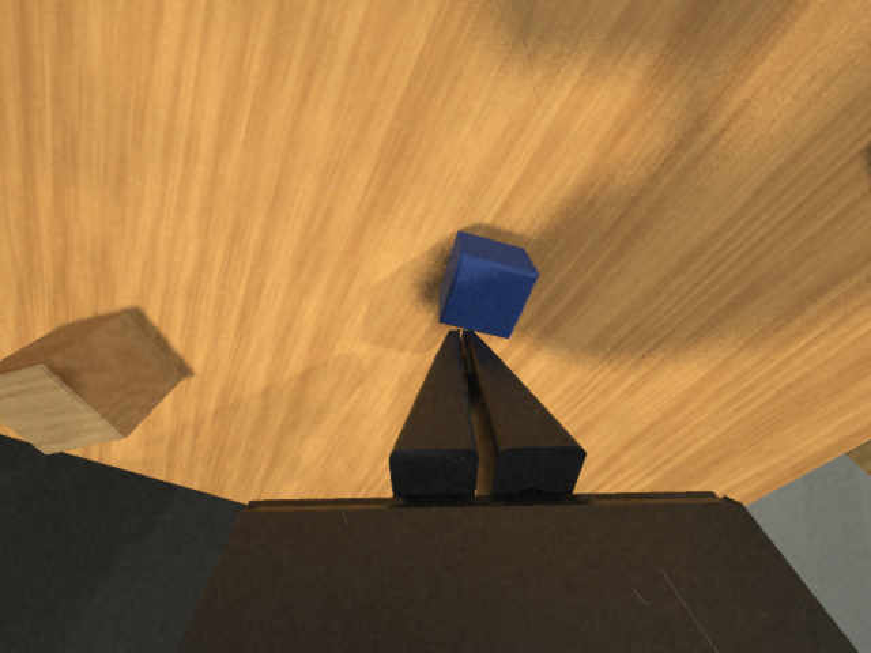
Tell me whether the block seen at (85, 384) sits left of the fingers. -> Yes
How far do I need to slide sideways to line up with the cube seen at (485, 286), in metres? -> Right 0.008 metres
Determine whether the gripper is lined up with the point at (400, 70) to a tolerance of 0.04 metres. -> No
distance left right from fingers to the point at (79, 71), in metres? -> Left 0.121 metres
